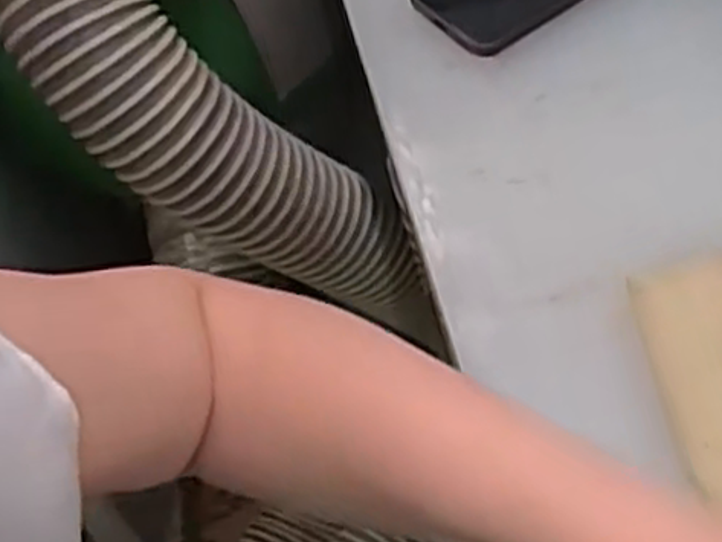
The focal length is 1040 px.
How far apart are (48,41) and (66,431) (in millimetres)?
523

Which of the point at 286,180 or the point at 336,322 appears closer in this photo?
the point at 336,322

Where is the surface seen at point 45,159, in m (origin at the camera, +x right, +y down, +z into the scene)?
(-0.278, -0.101, 0.994)

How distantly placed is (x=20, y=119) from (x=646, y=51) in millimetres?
608

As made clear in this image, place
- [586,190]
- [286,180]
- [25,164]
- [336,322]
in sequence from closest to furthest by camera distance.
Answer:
[336,322] → [586,190] → [286,180] → [25,164]

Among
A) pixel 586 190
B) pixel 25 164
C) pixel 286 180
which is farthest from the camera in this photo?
pixel 25 164

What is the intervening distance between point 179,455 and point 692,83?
338 mm

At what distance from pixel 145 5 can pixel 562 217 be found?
39.1 cm

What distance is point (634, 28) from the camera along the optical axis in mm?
582

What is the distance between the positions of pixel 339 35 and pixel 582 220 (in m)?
0.50

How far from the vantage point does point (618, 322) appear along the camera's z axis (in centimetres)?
46.7

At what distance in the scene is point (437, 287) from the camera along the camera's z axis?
1.643 feet

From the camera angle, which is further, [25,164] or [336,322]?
[25,164]

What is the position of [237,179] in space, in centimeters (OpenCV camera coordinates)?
(-9.3, -7.1, 83.0)

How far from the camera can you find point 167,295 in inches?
14.92

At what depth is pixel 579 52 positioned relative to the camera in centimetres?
57.6

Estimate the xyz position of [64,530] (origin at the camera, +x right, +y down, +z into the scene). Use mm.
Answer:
(-77, 69, 294)

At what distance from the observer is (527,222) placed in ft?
1.68

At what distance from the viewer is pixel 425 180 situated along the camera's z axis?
0.55 m

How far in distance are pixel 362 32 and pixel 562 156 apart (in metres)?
0.18

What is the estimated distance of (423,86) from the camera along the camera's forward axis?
595 millimetres

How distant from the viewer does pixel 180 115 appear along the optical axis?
0.79 metres

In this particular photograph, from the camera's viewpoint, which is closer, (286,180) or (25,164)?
(286,180)
